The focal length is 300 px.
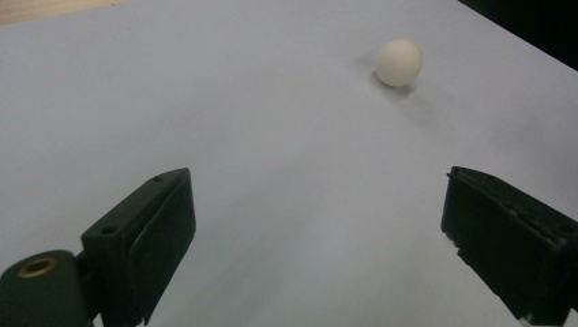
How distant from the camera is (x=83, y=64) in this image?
21.2 cm

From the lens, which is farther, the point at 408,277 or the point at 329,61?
the point at 329,61

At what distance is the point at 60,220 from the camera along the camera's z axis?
0.496 feet

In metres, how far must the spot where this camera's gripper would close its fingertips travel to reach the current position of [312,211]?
0.075

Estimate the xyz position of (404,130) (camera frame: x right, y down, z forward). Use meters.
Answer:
(0.095, -0.027, 0.242)

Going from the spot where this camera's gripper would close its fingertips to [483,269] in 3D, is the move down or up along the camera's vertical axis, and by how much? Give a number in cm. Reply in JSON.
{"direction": "down", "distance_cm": 1.7}

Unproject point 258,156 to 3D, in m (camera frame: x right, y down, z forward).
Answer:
(-0.020, -0.005, 0.198)

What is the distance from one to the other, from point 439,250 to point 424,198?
0.120 ft

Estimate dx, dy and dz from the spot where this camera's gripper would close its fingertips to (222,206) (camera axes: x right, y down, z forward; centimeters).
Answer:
(-4.9, 1.9, 6.1)

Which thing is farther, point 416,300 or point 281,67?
point 281,67

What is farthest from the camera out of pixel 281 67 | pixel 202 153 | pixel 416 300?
pixel 281 67

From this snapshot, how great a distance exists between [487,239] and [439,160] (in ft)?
0.606

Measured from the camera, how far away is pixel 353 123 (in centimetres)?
23.5

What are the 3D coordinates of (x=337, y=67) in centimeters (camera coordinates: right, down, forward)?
(4.5, -8.8, 27.0)

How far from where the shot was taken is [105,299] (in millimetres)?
61

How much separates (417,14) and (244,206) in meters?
0.337

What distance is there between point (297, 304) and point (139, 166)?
0.121m

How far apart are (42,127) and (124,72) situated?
6.5 centimetres

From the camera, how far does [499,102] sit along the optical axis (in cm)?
29.2

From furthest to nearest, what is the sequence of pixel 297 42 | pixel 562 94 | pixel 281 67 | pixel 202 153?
pixel 562 94
pixel 297 42
pixel 281 67
pixel 202 153

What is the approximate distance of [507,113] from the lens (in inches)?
11.18

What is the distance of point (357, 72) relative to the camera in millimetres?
272

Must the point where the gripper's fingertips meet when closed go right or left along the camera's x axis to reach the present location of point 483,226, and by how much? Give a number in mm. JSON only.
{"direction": "right", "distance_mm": 32}

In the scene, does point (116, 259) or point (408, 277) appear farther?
point (408, 277)

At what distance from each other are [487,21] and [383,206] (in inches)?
14.01

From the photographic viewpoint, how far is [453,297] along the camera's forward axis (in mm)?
171

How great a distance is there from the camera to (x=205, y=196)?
17.5 centimetres
